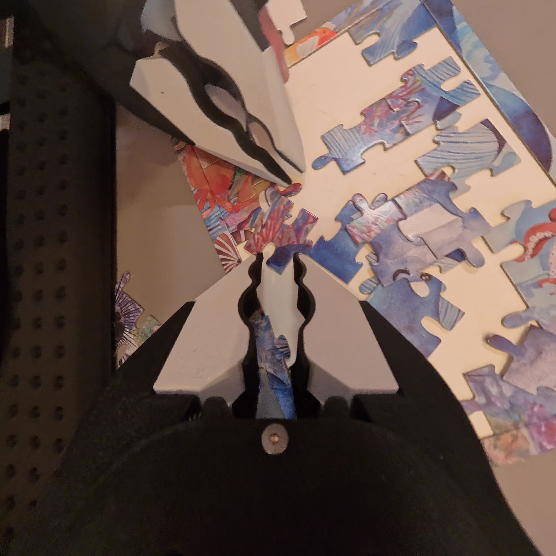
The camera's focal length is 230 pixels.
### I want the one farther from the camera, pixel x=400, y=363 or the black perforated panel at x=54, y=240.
The black perforated panel at x=54, y=240.

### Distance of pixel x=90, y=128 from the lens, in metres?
About 0.193m.

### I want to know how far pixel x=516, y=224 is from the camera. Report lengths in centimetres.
Somewhere near 13.6cm.

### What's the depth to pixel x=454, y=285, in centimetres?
That's 14.0cm.

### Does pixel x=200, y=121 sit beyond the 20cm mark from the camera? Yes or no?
no

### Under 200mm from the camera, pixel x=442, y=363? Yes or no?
yes

